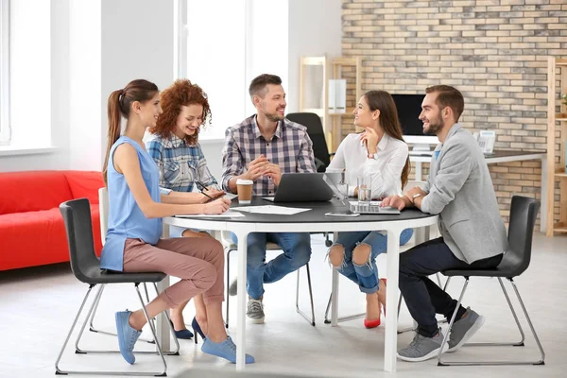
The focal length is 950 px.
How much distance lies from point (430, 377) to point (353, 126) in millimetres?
5680

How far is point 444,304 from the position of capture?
14.2 feet

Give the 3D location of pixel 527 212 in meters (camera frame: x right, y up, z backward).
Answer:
(1.04, -0.10, -4.08)

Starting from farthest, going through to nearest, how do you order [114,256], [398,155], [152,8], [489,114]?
1. [489,114]
2. [152,8]
3. [398,155]
4. [114,256]

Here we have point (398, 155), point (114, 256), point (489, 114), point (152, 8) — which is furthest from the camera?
point (489, 114)

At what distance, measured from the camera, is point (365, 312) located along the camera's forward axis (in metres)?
5.16

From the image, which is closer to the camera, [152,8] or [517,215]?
[517,215]

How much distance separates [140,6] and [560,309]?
3.80m

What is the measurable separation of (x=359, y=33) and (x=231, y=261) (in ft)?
11.4

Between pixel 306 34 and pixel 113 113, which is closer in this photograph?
pixel 113 113

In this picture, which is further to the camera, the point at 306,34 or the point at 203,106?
the point at 306,34

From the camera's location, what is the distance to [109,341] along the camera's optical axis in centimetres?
443

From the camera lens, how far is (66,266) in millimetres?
6516

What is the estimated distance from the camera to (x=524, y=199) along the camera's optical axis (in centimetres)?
417

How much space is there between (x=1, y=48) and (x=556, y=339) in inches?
179

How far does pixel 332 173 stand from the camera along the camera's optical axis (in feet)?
14.3

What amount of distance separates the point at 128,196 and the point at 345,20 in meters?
5.93

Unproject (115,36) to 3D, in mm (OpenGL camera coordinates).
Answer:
(-1227, 1116, -6973)

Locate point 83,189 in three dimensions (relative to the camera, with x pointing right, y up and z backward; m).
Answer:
(-1.43, 0.00, -6.82)

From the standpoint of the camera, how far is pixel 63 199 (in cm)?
678

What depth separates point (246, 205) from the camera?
4219 millimetres

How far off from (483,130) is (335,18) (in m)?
1.95

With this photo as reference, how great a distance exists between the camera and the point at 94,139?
7.06 m
